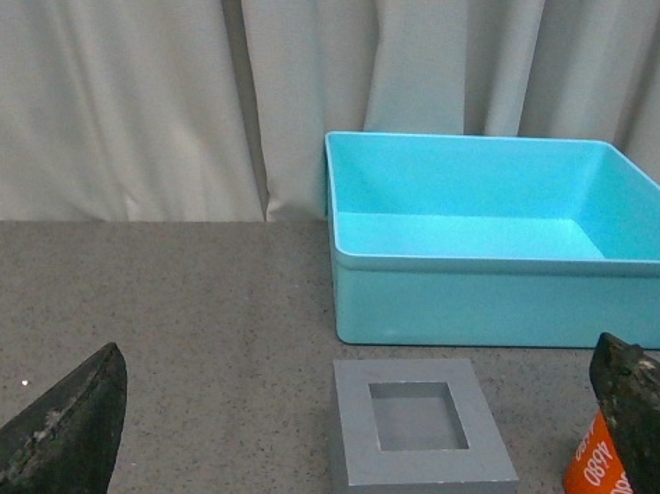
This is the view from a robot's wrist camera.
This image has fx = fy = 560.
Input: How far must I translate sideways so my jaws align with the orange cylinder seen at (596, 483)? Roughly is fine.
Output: Estimate: 17 cm to the right.
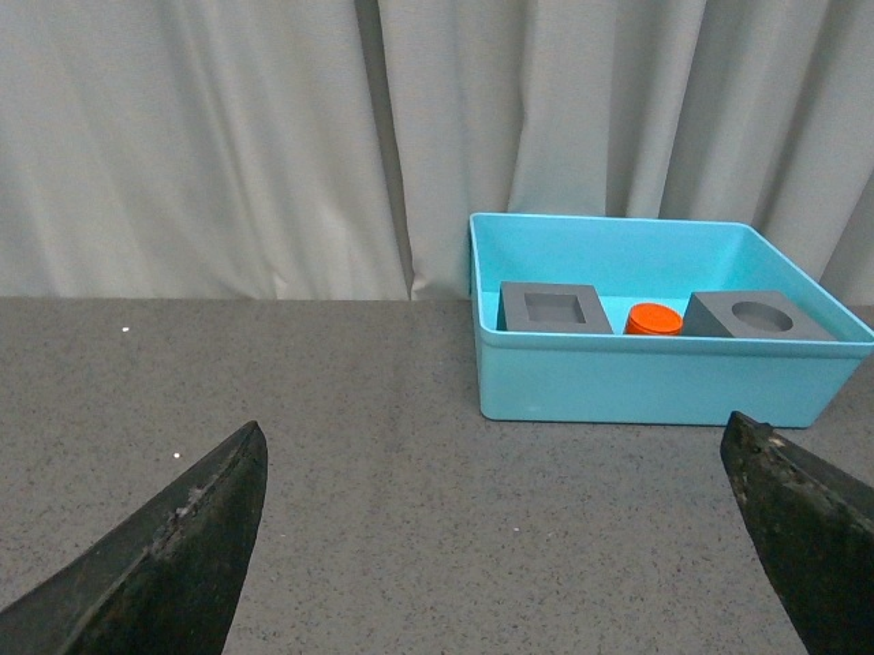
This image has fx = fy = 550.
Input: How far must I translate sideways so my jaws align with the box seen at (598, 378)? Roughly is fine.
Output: Estimate: 12 cm to the right.
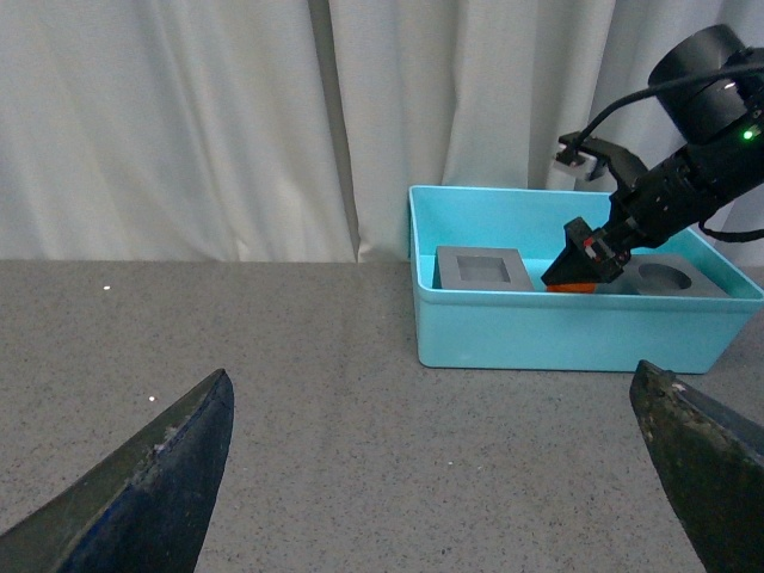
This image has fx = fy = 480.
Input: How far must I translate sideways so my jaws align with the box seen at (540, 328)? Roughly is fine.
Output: Estimate: 14 cm to the right.
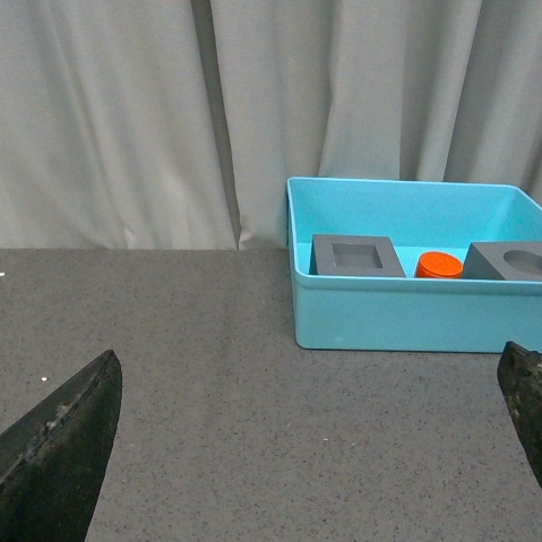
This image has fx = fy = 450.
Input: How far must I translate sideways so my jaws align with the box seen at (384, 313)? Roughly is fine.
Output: Estimate: 11 cm to the right.
